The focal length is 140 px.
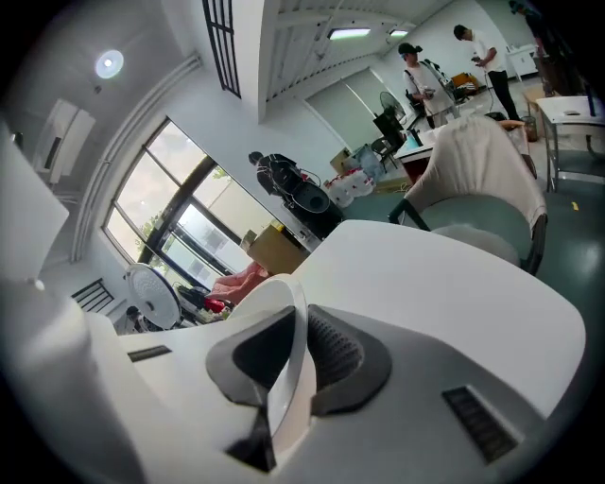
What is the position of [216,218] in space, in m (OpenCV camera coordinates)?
(-1.897, -0.366, 2.843)

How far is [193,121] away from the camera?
6.909ft

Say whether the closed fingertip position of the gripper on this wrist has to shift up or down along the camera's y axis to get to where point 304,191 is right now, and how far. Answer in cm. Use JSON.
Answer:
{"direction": "up", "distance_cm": 61.0}

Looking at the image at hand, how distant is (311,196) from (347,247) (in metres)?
1.475

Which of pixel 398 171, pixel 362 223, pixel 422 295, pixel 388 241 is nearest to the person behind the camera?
pixel 422 295

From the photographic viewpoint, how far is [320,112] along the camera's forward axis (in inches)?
107.87

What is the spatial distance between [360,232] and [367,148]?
3140 mm

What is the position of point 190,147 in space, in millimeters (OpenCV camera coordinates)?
(-2499, -1956, 2395)

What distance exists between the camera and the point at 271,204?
9.448 ft

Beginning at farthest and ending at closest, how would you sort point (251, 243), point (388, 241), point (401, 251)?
point (251, 243) → point (388, 241) → point (401, 251)

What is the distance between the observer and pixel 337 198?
243.2 cm

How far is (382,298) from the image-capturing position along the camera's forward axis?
0.222 metres

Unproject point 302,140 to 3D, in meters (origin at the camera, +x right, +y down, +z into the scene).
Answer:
(0.010, -2.060, 2.757)

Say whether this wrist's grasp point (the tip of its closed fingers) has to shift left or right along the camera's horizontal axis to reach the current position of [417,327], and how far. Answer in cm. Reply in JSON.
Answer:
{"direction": "right", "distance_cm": 16.7}

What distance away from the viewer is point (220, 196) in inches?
110.99

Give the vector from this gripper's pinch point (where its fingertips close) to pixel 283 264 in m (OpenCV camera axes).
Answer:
(-0.273, 0.362, 1.919)

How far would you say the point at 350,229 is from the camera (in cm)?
44.9

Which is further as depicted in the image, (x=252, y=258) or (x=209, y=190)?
(x=209, y=190)

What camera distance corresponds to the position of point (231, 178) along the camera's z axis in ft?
9.163

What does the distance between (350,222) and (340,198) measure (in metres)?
2.095

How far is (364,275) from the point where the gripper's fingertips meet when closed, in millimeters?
229

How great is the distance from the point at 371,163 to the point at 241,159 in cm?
271.9

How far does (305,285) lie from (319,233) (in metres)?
1.754

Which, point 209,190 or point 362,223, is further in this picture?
point 209,190

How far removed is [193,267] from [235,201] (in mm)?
1876

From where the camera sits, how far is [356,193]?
7.961 feet

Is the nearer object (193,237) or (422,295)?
(422,295)
